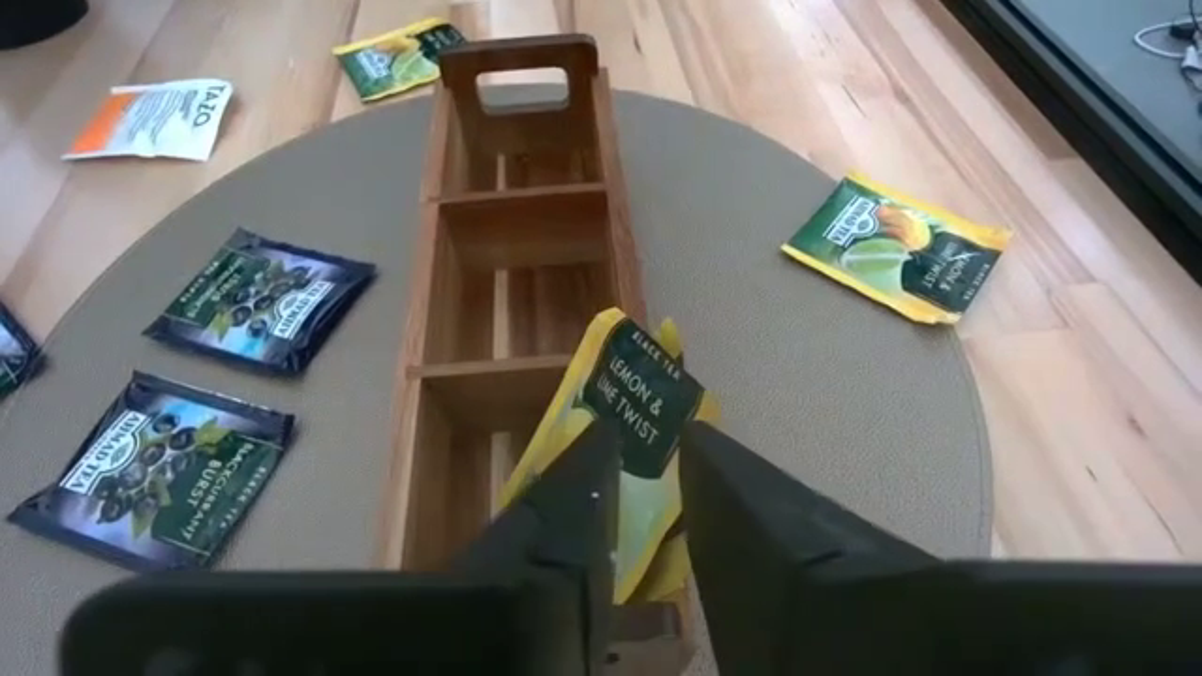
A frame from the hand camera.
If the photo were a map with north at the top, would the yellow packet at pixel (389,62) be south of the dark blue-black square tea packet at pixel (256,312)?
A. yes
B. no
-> B
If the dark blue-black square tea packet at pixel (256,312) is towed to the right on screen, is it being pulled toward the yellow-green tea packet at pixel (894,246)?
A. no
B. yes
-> B
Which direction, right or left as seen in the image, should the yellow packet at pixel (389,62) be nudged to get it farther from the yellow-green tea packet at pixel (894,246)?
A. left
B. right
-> A
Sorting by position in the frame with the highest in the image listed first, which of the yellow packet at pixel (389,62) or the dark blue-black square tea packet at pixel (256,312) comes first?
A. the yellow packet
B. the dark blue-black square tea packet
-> A
